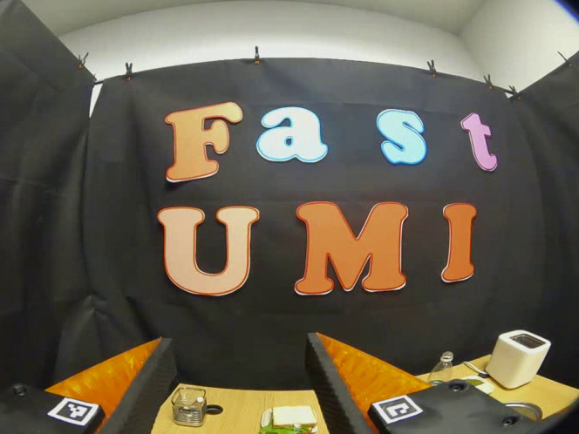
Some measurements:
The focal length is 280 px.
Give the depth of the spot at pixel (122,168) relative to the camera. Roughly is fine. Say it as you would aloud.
seventy-seven centimetres
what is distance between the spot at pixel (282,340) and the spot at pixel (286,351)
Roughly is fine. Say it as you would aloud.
five centimetres
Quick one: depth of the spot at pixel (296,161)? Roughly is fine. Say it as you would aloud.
eighty centimetres
